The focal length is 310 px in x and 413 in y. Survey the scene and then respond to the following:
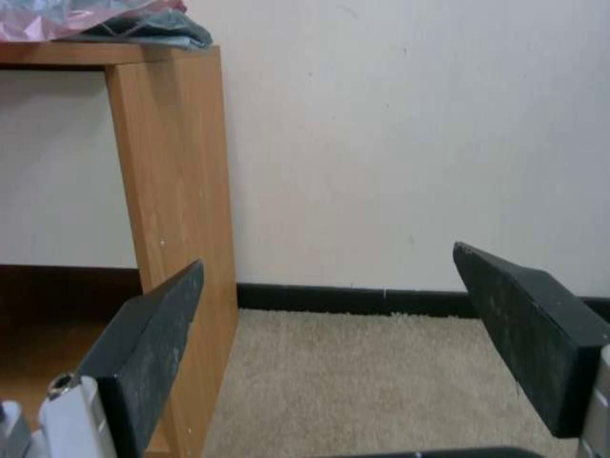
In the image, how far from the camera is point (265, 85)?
620 millimetres

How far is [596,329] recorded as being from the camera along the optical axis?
75 mm

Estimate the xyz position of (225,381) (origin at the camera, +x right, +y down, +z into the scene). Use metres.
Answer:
(-0.159, 0.225, 0.616)

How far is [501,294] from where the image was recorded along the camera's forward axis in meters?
0.099

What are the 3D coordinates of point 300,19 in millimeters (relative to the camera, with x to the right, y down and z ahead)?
(-10, -297, 585)

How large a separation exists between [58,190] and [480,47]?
69.9 cm

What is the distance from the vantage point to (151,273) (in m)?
0.333

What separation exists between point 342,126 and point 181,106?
34.4cm

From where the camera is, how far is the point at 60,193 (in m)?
0.309

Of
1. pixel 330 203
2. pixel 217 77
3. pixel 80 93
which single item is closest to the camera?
pixel 80 93

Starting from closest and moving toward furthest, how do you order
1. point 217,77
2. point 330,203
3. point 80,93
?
1. point 80,93
2. point 217,77
3. point 330,203

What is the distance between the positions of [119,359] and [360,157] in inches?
24.87

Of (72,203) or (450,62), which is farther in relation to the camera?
(450,62)

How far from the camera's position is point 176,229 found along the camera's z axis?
0.394 meters

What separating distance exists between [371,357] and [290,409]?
20.9 centimetres

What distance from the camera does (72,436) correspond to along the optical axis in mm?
61

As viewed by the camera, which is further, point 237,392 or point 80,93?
point 237,392

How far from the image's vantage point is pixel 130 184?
300 millimetres

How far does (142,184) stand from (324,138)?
413mm

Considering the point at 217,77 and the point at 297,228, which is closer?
the point at 217,77

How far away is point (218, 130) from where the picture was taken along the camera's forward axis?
56.7 centimetres

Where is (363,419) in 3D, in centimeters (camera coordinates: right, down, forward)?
(10.7, 26.4, 57.6)

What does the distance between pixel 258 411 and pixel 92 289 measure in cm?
41.8
